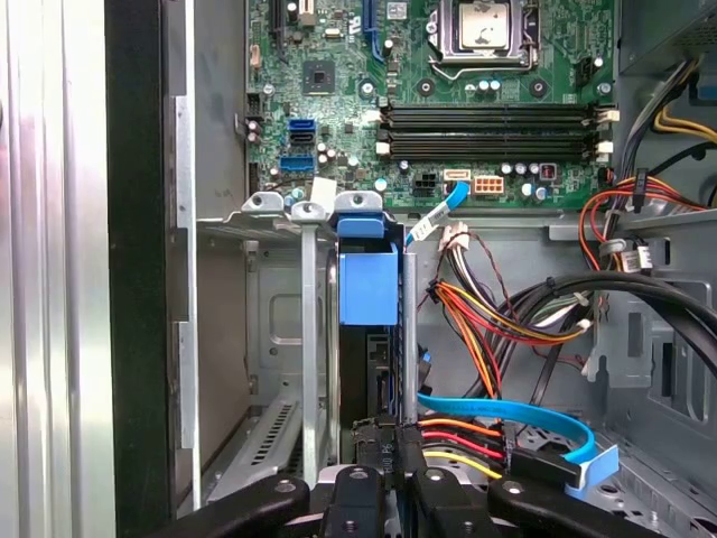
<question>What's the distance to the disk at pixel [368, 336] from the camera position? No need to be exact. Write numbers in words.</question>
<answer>seventeen centimetres</answer>
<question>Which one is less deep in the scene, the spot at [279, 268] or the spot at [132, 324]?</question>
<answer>the spot at [132, 324]</answer>
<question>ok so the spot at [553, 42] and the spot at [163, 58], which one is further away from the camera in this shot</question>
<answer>the spot at [553, 42]</answer>
